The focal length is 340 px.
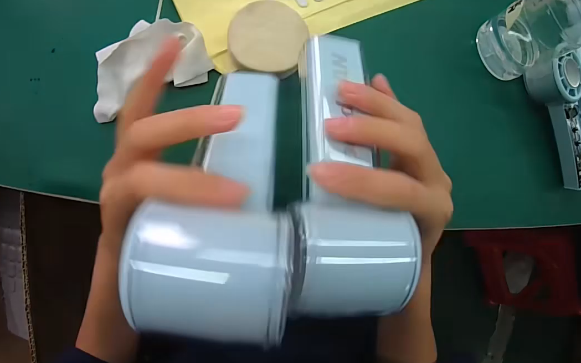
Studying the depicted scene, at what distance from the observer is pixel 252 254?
0.365 feet

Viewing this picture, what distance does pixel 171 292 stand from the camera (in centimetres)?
10.3

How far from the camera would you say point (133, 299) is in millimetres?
102

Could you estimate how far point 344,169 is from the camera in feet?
0.482

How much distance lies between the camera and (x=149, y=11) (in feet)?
0.832

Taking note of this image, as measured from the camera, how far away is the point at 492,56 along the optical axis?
0.282 metres

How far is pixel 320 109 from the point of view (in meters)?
0.173

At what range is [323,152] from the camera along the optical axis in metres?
0.167

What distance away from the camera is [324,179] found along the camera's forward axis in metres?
0.147
